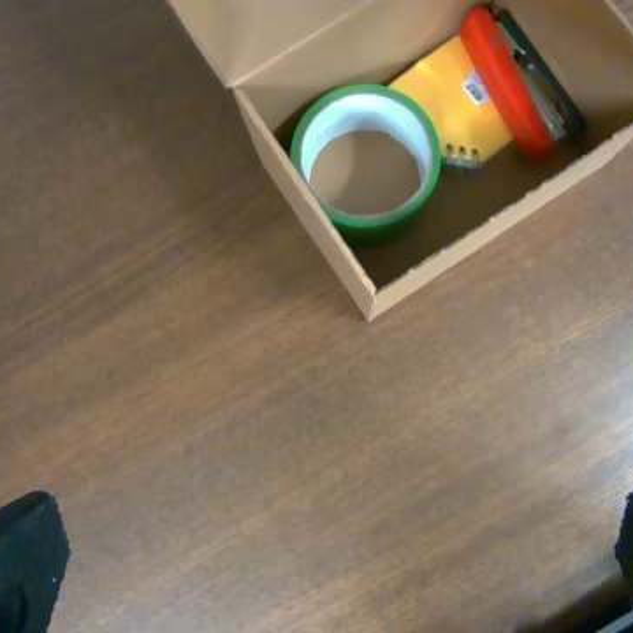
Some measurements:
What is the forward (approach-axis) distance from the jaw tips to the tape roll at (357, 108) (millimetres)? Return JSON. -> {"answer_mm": 308}
